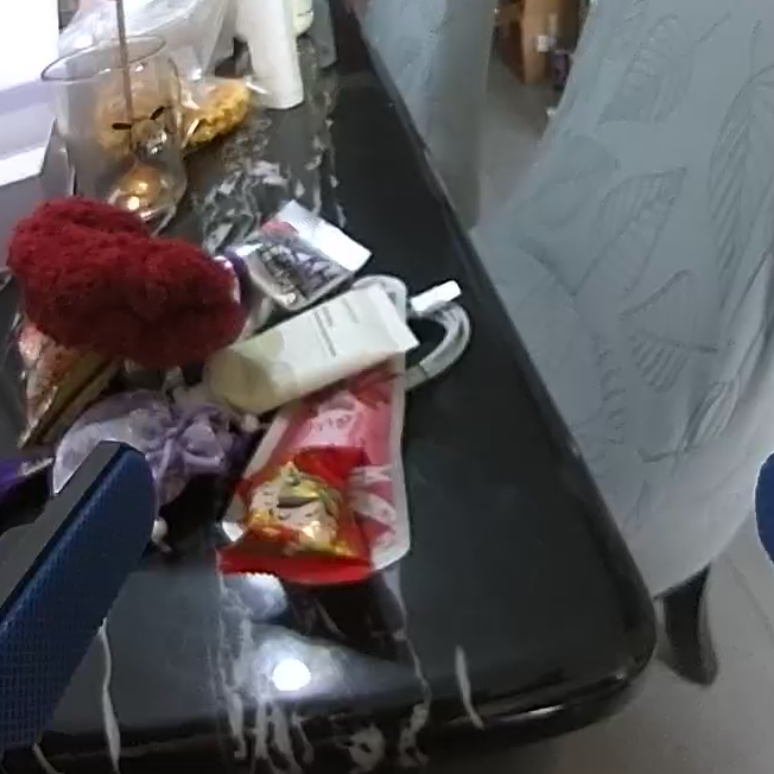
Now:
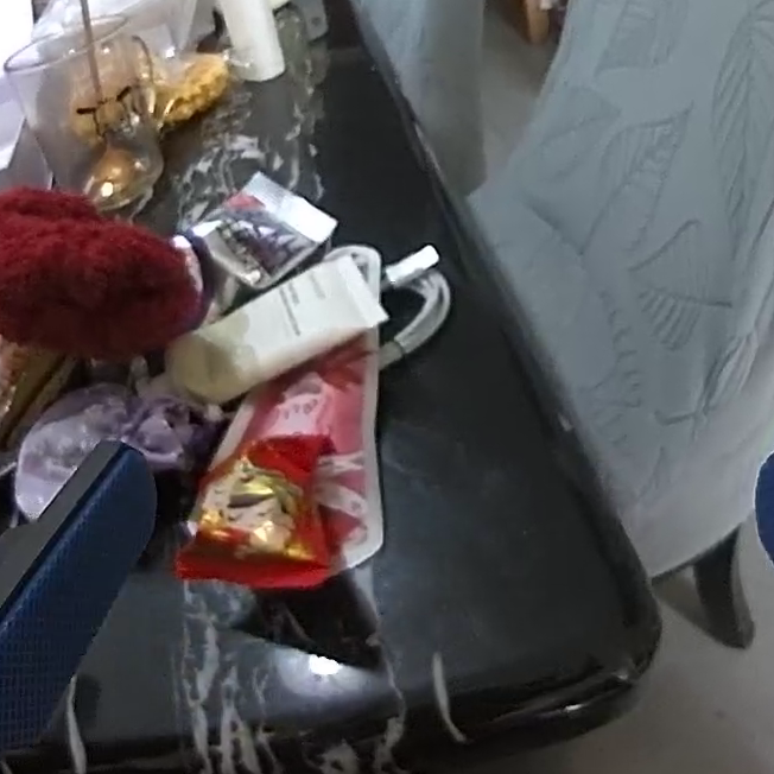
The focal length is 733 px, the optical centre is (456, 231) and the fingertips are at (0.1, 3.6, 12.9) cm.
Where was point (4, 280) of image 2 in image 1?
[65, 286]
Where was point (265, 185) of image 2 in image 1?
[298, 213]
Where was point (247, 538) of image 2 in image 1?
[296, 536]
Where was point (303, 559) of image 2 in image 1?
[347, 557]
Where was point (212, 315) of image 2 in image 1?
[247, 332]
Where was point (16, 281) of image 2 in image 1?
[77, 288]
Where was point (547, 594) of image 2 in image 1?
[557, 598]
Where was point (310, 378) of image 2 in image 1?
[342, 395]
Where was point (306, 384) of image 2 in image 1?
[339, 400]
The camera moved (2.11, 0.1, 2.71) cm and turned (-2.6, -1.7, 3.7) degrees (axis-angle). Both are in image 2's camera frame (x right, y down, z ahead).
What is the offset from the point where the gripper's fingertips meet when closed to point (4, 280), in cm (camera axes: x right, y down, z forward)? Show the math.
Match in image 1: (65, 286)
Lens distortion: too large to triangulate
Estimated depth ≈ 21.9 cm
Right of the camera ≈ -15.7 cm
Down from the camera ≈ 1.7 cm
From the fingertips = (right, down, depth) − fingertips = (-15.7, 1.7, 21.9) − (0.1, 3.6, 12.9) = (-15.8, -1.9, 9.0) cm
Is that point where the fingertips would close? no
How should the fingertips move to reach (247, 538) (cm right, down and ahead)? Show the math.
Match in image 1: (296, 536)
Lens distortion: too large to triangulate
Estimated depth ≈ 18.7 cm
Right of the camera ≈ -5.8 cm
Down from the camera ≈ 8.6 cm
From the fingertips = (right, down, depth) − fingertips = (-5.8, 8.6, 18.7) − (0.1, 3.6, 12.9) = (-5.9, 5.0, 5.8) cm
Is that point where the fingertips would close? no
